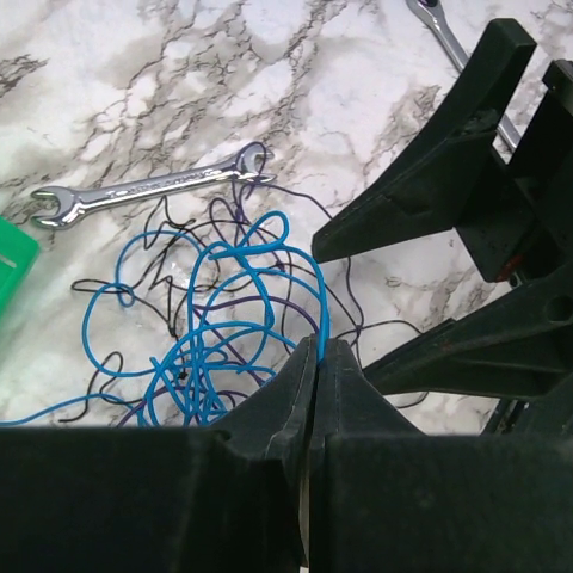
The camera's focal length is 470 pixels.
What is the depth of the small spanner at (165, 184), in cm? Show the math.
Real size: about 12.5 cm
Edge pixels: (57, 207), (259, 165)
Size in the image = sqrt((259 - 57)^2 + (207 - 165)^2) = 206 px
Distance = focal length * real size / size in the image = 470 * 12.5 / 206 = 28.5 cm
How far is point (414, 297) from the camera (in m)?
0.349
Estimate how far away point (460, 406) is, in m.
0.340
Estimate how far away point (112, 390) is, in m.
0.249
